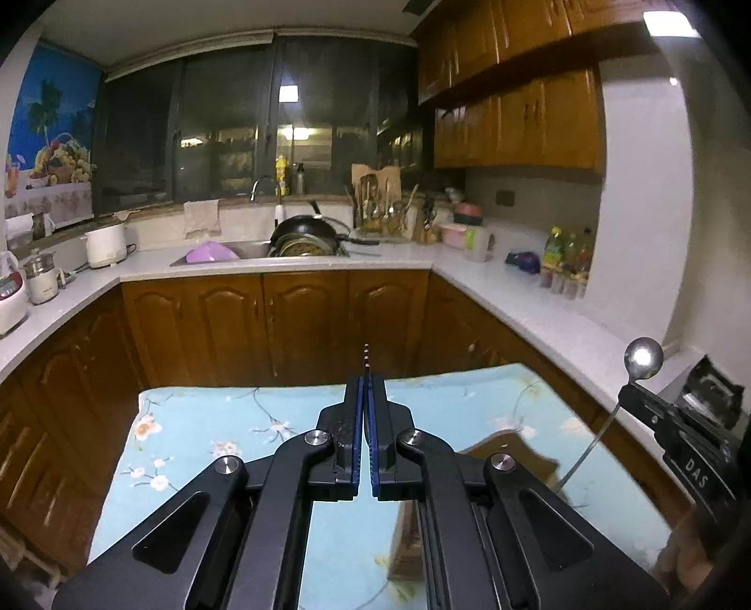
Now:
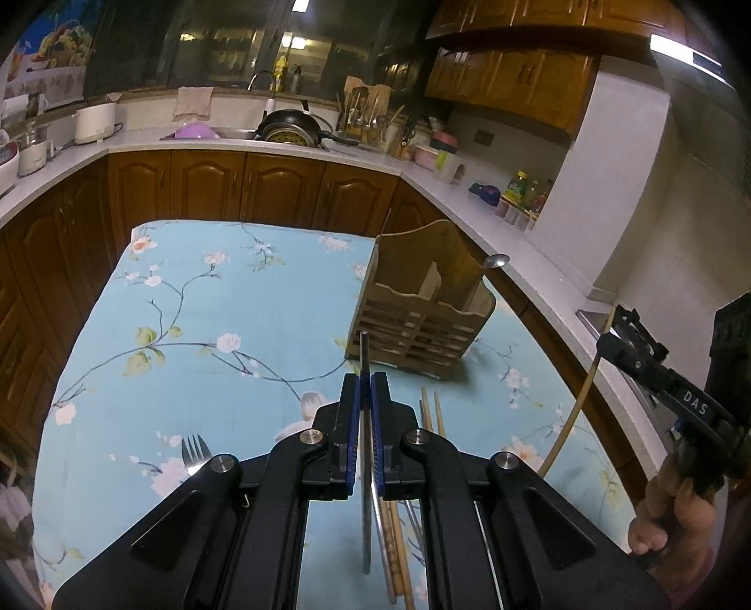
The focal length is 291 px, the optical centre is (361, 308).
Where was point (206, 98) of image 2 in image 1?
[214, 213]
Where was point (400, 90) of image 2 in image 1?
[409, 166]
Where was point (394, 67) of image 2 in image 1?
[398, 140]
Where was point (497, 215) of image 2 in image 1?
[541, 287]
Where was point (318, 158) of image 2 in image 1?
[339, 268]
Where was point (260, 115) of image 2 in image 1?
[272, 225]
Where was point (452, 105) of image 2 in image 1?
[464, 171]
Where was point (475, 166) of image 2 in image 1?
[505, 232]
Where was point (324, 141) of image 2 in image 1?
[343, 244]
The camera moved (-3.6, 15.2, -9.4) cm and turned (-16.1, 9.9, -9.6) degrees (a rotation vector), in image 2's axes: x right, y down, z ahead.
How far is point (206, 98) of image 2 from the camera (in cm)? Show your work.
Match in image 1: (214, 213)
Lens distortion: too large to triangulate
Depth: about 115.2 cm
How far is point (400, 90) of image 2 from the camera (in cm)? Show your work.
Match in image 1: (409, 166)
Lens distortion: too large to triangulate
Depth: about 152.6 cm
